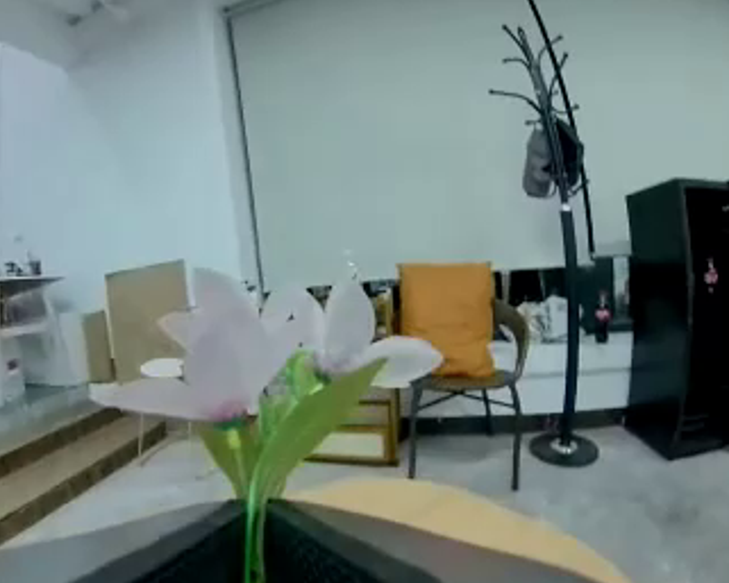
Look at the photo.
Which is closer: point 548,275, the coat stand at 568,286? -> The coat stand at 568,286, it seems.
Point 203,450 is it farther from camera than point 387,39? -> Nope
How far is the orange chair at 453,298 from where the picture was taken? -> Approximately 148 cm.
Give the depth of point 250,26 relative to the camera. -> 181 cm from the camera.
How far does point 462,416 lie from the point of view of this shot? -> 164 cm.
